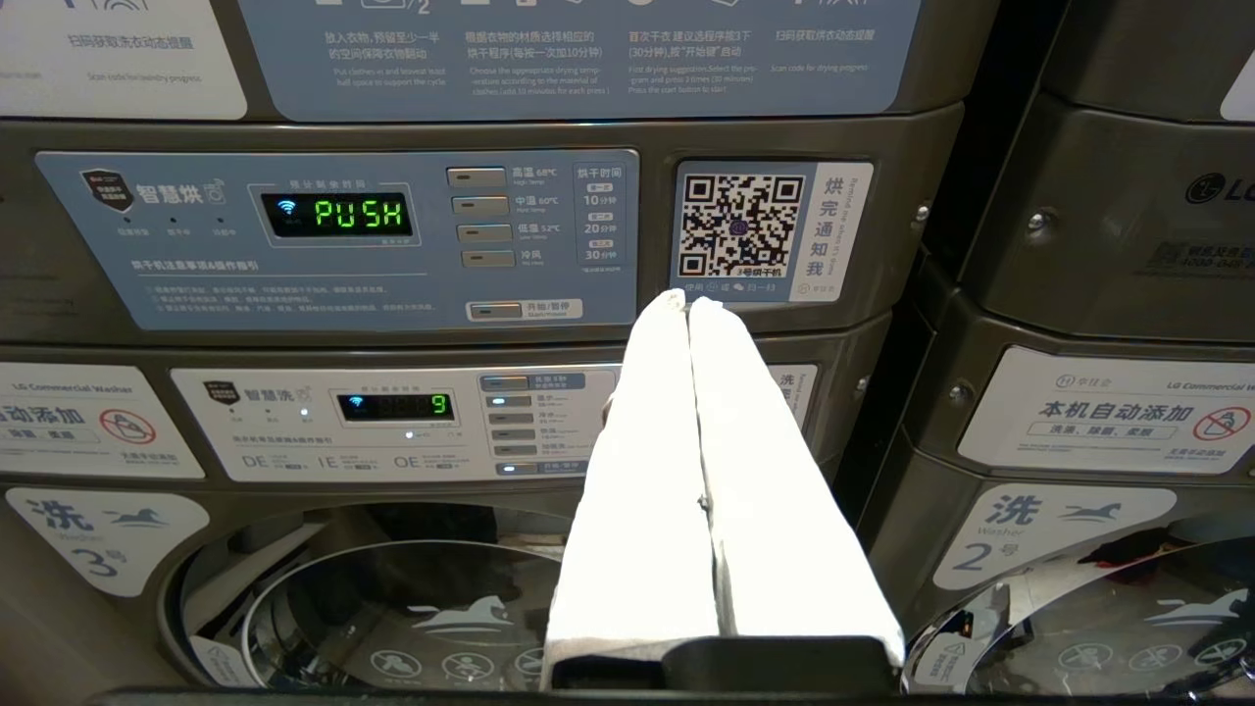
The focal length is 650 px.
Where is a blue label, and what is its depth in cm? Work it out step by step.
Position in the image: (368, 60)
Edges: (260, 60), (904, 60)
Apparent size = 904 − 260 = 644 px
True size ≈ 28.0 cm
Distance from the camera = focal length × true size / apparent size = 650 × 28.0 / 644 = 28.3 cm
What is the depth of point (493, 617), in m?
0.616
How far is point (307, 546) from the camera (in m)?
0.528
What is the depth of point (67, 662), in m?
0.662
